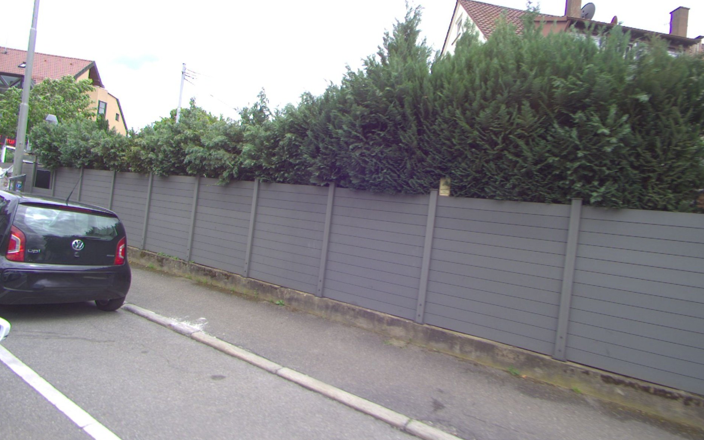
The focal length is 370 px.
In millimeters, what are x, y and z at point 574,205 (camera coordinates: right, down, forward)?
(2728, -176, 4489)

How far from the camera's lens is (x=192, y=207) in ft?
26.8

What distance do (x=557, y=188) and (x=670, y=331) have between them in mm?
1875

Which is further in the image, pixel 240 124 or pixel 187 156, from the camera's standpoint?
pixel 240 124

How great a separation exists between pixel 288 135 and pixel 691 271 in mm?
5604

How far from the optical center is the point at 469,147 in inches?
193

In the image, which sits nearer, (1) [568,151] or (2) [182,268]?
(1) [568,151]

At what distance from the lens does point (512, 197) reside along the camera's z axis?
482 centimetres

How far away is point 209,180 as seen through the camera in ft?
26.2

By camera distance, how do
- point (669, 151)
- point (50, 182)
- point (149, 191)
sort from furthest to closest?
point (50, 182) → point (149, 191) → point (669, 151)

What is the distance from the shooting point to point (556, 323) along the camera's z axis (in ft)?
14.5

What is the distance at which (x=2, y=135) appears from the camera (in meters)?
16.7

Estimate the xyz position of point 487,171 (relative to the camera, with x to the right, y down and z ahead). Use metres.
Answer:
(1.78, -0.61, 4.85)

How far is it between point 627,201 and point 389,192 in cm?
298

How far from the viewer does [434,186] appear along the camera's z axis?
17.6 feet

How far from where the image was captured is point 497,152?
4.73 metres

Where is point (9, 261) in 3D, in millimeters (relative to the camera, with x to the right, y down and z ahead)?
(-3843, 446, 4162)

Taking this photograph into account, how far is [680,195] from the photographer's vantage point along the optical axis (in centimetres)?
399

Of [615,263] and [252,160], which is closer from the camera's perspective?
[615,263]

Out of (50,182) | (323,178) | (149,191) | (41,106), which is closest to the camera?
(323,178)

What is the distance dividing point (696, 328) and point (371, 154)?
4243 mm

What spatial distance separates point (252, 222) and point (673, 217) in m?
6.27

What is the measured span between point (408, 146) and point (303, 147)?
6.32 feet
